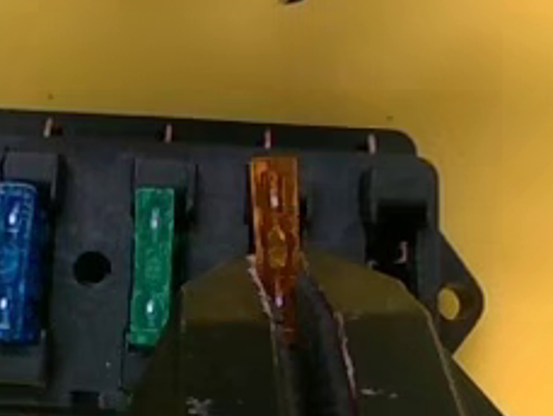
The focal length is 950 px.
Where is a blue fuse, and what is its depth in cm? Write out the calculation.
Position in the image: (18, 235)
Endpoints: (10, 341), (23, 182)
Apparent size = √((23 − 10)² + (341 − 182)²) = 160 px
True size ≈ 1.9 cm
Distance from the camera = focal length × true size ÷ apparent size = 950 × 1.9 ÷ 160 = 11.3 cm
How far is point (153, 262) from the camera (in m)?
0.117
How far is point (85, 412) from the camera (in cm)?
11.8
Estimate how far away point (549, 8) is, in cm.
15.1
